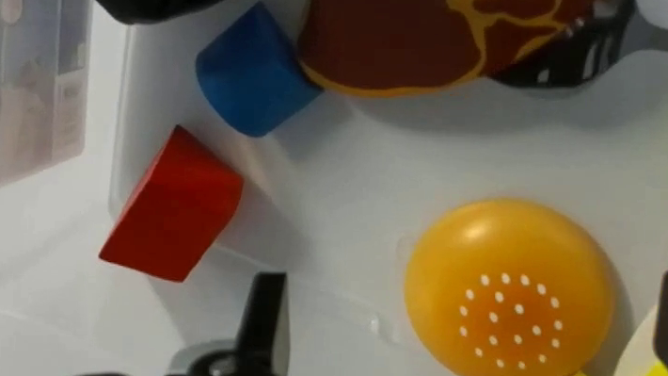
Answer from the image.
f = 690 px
<question>Camera distance of the orange bun? Not visible? Then just say "null".</question>
<answer>22.4 centimetres</answer>
<question>please estimate depth for pixel column 363, row 361</question>
<answer>28.0 centimetres</answer>
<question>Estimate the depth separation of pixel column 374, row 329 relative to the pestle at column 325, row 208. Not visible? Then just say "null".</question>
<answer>null</answer>
<question>Point to the red block, then give the depth in centimeters. Not visible? Then just say "null".</question>
<answer>column 175, row 204, 23.2 centimetres</answer>
